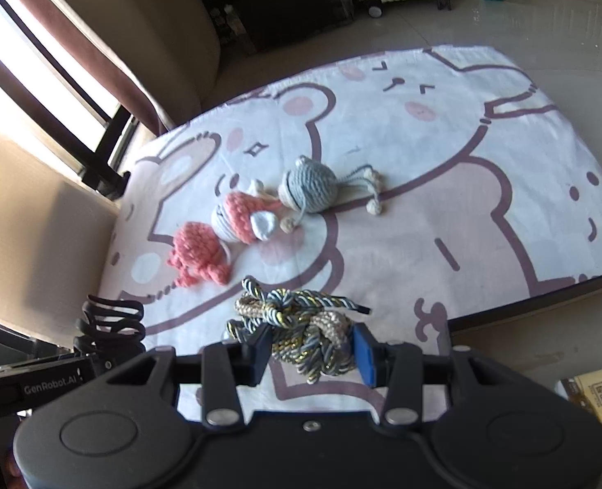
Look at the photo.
what is distance of the surface at (278, 465) to the camera
Give it in cm.
Answer:
4.3
How far into the scene is the surface at (392, 184), counting from the camera (cm)?
Answer:
28.9
Depth estimate for the surface at (439, 391), please. Give it in cm.
Answer:
17.9
distance camera the surface at (508, 336)
Give it in cm.
Answer:
18.7
What's the camera's distance to the surface at (101, 123) (cm)?
Answer:
60.8
Let me check the distance from the surface at (101, 123) to the surface at (163, 231). Give it in cm.
Answer:
48.5
what is distance of the surface at (502, 59) to the camera
Give it in cm.
Answer:
32.5
Distance between the surface at (278, 465) and the surface at (392, 184) please
Give it in cm.
Answer:
28.2
